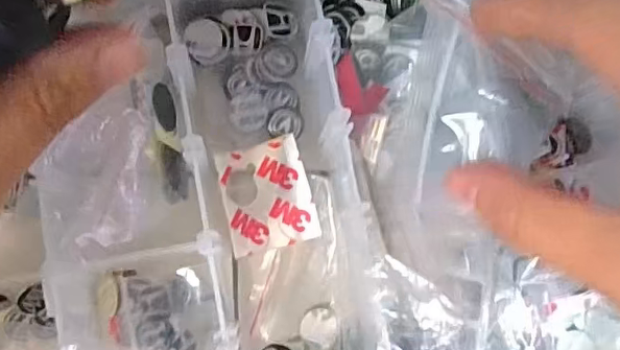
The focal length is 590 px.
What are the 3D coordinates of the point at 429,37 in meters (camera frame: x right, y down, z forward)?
(0.036, -0.042, 0.183)

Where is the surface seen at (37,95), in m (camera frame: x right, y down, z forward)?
(-0.053, -0.015, 0.110)

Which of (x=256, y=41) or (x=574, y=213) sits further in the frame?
(x=256, y=41)

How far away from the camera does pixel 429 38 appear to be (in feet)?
0.60

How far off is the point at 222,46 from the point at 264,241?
0.07 m

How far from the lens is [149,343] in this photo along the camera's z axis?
19.0 cm

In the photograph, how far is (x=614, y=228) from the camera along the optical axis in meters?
0.14

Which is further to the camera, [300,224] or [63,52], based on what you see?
[300,224]

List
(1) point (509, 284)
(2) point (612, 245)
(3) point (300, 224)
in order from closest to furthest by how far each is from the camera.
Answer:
1. (2) point (612, 245)
2. (1) point (509, 284)
3. (3) point (300, 224)

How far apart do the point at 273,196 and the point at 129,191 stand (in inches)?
1.88

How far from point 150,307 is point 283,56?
9.8cm

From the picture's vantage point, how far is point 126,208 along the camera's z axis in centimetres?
17.8

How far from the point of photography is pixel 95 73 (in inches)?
4.66

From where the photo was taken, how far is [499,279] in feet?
0.58

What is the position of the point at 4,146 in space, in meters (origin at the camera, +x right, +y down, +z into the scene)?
(-0.057, -0.005, 0.106)

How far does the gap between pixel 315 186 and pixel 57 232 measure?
3.22 inches

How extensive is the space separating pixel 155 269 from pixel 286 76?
0.266 feet

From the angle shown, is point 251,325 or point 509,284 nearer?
point 509,284

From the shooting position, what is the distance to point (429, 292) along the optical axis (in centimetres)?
15.8

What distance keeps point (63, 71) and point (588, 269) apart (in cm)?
12.5

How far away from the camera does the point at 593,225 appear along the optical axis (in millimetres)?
144

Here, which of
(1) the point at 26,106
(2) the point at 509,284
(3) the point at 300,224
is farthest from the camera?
(3) the point at 300,224

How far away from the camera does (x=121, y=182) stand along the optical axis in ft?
0.59
